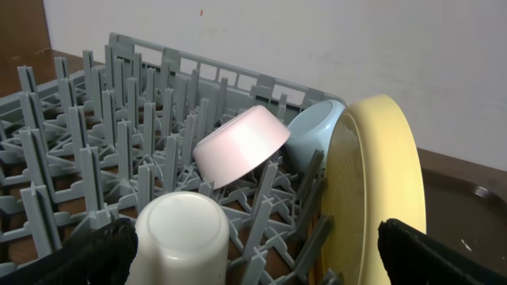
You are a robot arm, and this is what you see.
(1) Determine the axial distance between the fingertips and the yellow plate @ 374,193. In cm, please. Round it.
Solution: 4
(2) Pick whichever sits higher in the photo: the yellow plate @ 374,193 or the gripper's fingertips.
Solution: the yellow plate @ 374,193
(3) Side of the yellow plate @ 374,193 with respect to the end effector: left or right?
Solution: right
